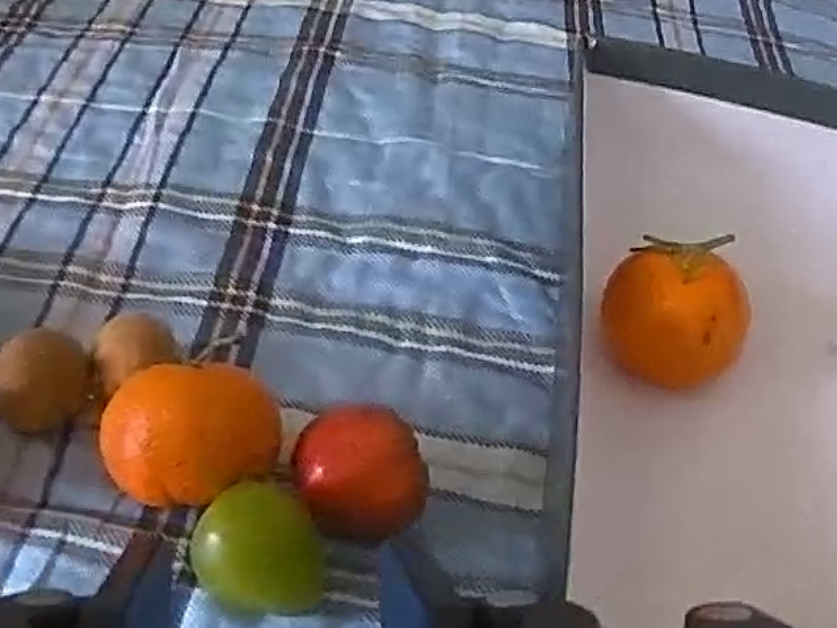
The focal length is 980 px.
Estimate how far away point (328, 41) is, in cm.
36.3
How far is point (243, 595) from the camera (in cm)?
19.1
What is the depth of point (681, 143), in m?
0.301
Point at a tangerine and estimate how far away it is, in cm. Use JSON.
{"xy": [674, 312], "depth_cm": 22.2}
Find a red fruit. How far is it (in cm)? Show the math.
Location: (358, 471)
Edge pixels: (291, 473), (427, 473)
Span in the image = 427 - 291 = 136 px
True span ≈ 2.9 cm
Depth = focal length × true span / span in the image = 980 × 2.9 / 136 = 20.9 cm
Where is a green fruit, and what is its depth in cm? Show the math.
Location: (256, 549)
Edge pixels: (254, 481), (259, 617)
Span in the image = √((259 - 254)² + (617 - 481)²) = 136 px
True span ≈ 2.8 cm
Depth = focal length × true span / span in the image = 980 × 2.8 / 136 = 20.2 cm
